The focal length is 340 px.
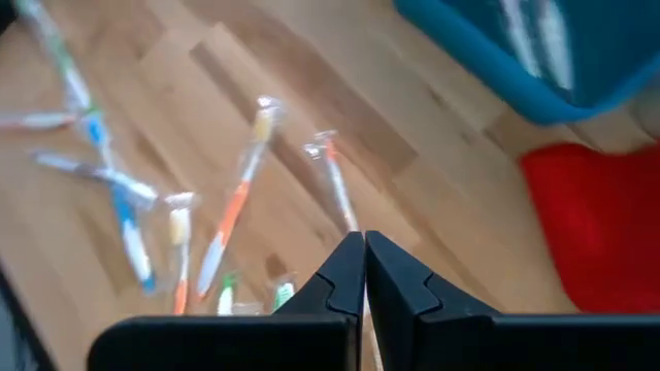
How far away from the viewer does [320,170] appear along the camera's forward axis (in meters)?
0.279

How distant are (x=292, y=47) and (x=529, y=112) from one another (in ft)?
0.656

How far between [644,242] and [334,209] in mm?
201

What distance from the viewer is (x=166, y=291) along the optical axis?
30.6 centimetres

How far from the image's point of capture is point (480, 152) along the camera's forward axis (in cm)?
24.8

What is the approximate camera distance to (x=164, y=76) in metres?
0.331

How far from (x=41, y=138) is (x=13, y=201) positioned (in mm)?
78

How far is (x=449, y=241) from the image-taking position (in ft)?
0.814

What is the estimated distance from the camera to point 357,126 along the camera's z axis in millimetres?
275

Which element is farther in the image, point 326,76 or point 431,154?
point 326,76

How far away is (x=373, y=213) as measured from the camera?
0.868 ft

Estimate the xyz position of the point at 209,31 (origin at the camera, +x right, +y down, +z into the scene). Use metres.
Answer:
(-0.123, -0.150, 0.321)

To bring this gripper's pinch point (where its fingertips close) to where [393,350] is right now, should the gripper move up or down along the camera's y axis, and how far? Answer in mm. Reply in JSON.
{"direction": "down", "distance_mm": 18}

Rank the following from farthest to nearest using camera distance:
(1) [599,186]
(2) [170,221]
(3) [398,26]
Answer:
(2) [170,221] → (3) [398,26] → (1) [599,186]

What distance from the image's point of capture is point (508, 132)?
9.62 inches

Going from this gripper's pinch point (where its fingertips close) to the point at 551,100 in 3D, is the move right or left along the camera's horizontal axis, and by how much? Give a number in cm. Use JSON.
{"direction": "right", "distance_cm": 11.4}

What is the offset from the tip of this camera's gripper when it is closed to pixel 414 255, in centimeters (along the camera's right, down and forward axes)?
(4.8, 3.5, 14.5)

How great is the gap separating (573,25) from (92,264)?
0.463 m

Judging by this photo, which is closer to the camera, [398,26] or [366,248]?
[366,248]

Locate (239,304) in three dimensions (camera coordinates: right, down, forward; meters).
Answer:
(-0.083, 0.103, 0.285)

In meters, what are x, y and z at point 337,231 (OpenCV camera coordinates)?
(0.001, 0.037, 0.271)

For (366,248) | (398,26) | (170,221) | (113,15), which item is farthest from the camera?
(113,15)

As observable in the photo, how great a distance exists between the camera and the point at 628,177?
0.212 meters

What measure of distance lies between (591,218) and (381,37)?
0.203m

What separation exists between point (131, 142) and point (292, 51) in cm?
18.8

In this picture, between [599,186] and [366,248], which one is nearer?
[366,248]

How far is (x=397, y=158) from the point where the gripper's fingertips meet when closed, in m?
0.164
